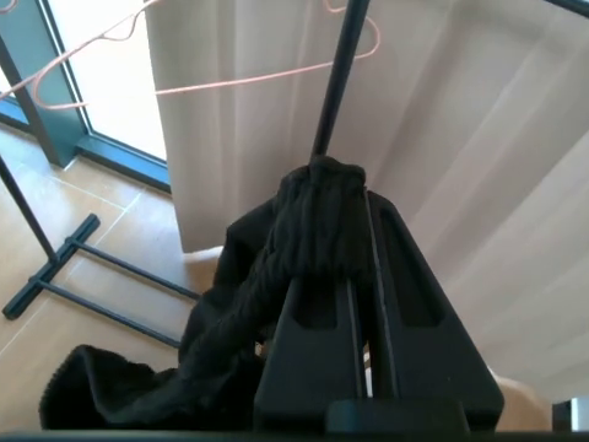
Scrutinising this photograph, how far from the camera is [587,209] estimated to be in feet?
2.234

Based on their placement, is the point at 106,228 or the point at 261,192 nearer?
the point at 261,192

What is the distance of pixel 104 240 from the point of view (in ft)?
4.720

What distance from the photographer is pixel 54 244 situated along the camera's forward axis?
139.9 cm

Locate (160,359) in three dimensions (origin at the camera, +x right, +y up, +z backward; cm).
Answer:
(-40.5, -42.1, -125.0)

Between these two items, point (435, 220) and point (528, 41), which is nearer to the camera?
point (528, 41)

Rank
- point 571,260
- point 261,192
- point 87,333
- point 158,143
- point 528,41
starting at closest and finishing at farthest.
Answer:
point 528,41, point 571,260, point 261,192, point 87,333, point 158,143

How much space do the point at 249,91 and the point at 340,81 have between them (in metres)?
0.422

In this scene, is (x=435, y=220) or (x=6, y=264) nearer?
(x=435, y=220)

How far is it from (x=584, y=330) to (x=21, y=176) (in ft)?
6.182

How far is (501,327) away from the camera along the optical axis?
109.6 cm

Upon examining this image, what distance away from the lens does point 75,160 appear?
161.3 cm

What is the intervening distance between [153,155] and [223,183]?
57.4 cm

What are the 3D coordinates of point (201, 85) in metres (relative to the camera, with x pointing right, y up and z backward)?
(-0.184, 0.274, -0.822)

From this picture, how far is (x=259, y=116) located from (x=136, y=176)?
88.6 centimetres

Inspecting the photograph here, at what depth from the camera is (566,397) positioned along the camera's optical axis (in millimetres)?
1226

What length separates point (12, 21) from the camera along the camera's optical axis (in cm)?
116.7

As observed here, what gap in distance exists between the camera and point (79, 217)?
57.88 inches

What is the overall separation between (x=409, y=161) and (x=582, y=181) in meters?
0.304

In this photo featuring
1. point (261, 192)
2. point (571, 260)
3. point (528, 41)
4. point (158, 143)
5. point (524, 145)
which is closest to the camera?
point (528, 41)

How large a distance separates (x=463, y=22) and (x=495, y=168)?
27.5 cm

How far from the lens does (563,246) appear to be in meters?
0.767

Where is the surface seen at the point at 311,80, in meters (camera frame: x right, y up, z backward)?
(0.033, 0.263, -0.748)
